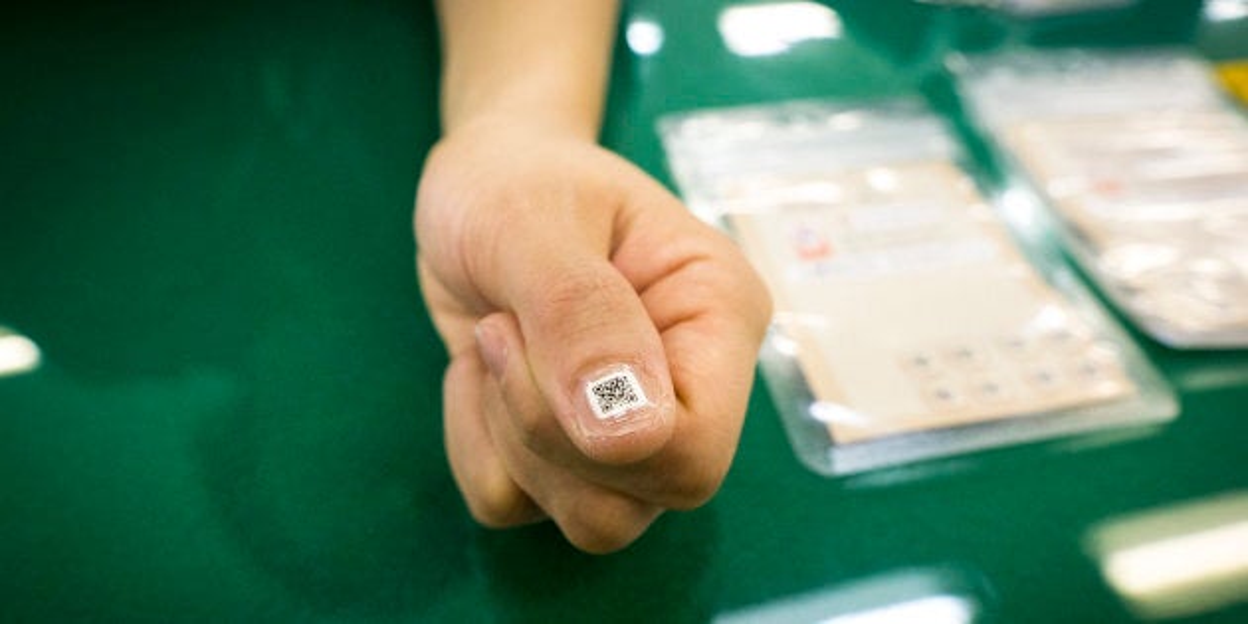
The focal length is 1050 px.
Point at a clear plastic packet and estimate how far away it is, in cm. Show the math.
Location: (902, 290)
Opposite edges: (676, 115), (1092, 428)
Apparent span = √((1092 - 676)² + (428 - 115)²) = 521 px
Physical span ≈ 11.5 cm
Distance = focal length · physical span / apparent span = 1050 · 11.5 / 521 = 23.2 cm
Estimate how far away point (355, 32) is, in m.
0.29
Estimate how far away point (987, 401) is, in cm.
21.3
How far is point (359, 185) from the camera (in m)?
0.25
